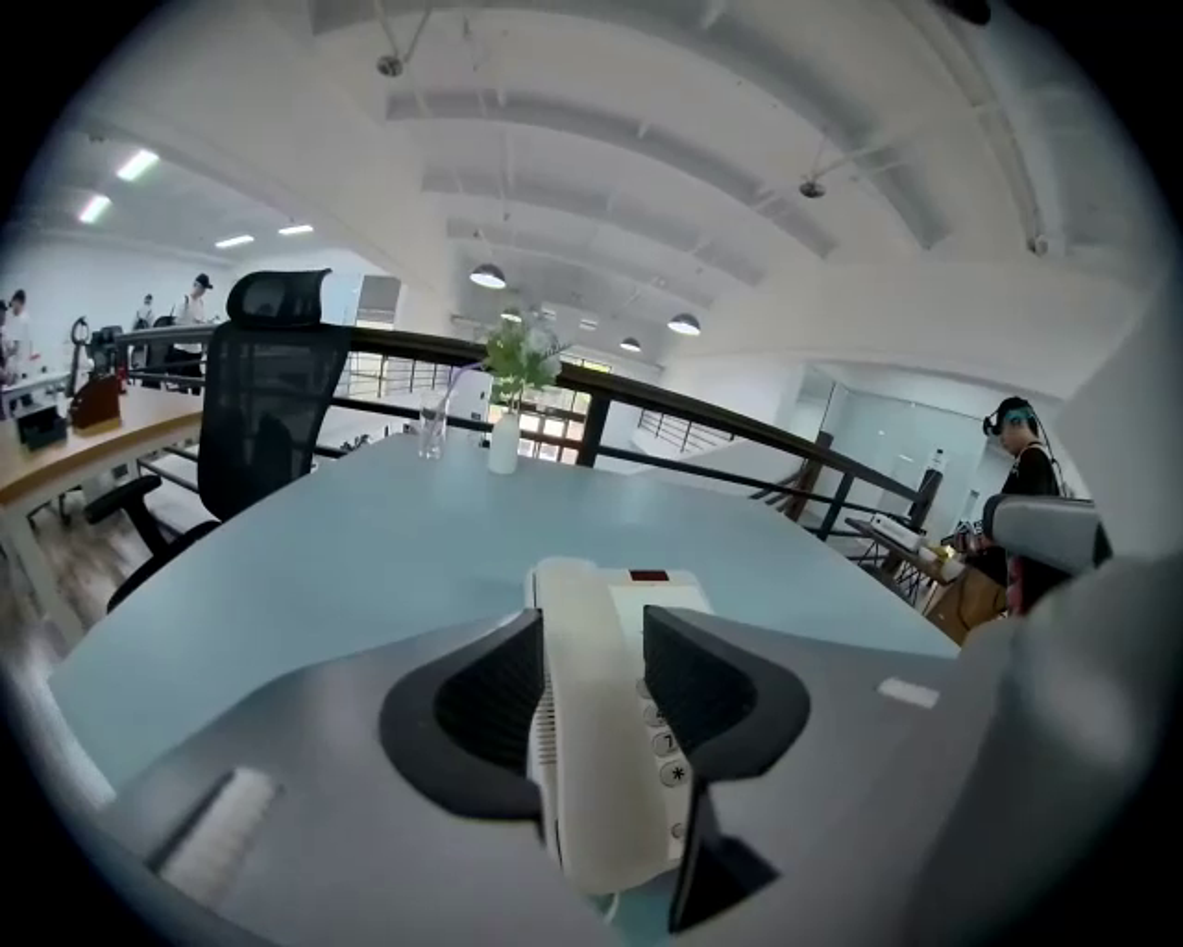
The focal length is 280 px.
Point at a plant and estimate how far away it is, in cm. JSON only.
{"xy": [524, 363], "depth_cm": 48.8}
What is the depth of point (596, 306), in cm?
577.0
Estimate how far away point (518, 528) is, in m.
0.397
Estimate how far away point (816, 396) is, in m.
3.835
